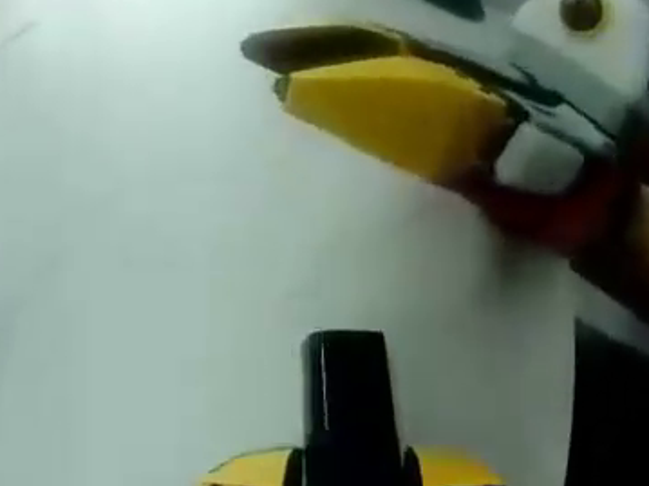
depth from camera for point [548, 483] ~13.2 centimetres.
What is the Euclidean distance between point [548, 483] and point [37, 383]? ~24.3 centimetres.
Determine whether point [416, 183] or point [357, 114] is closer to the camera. Point [357, 114].
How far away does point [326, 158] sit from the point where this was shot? ~22.6 centimetres.
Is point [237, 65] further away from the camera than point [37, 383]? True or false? True.
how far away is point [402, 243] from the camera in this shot ~19.9 centimetres.
